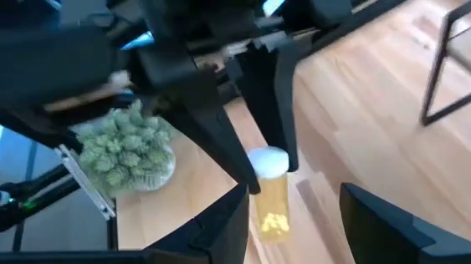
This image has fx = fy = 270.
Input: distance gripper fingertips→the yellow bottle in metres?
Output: 0.046 m
